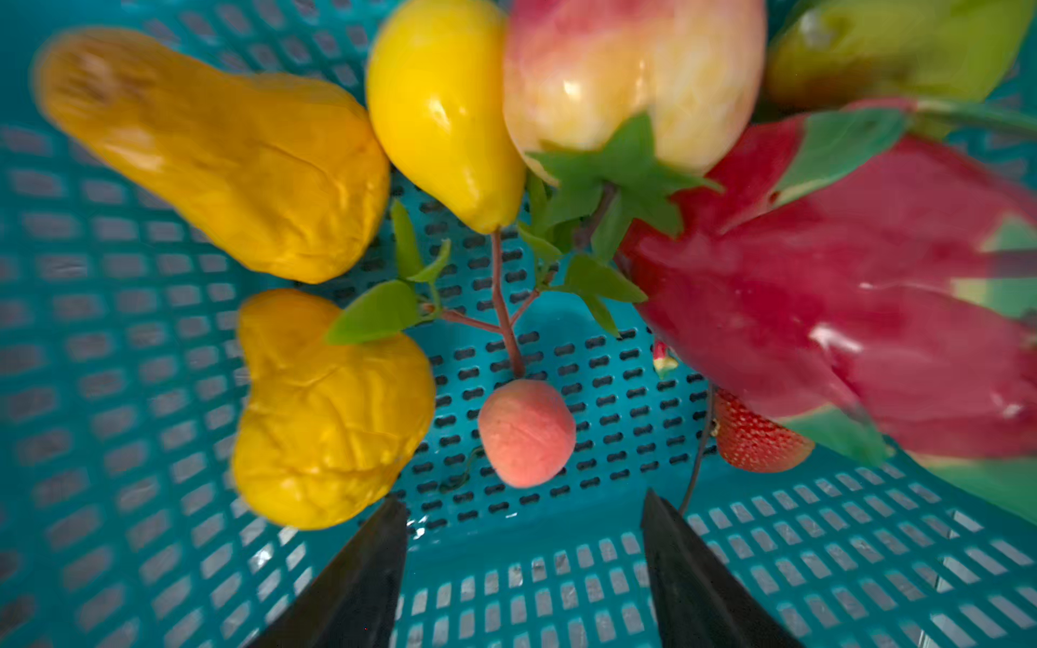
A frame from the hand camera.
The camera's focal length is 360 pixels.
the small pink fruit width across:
4 centimetres.
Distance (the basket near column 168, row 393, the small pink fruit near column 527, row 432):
12 centimetres.
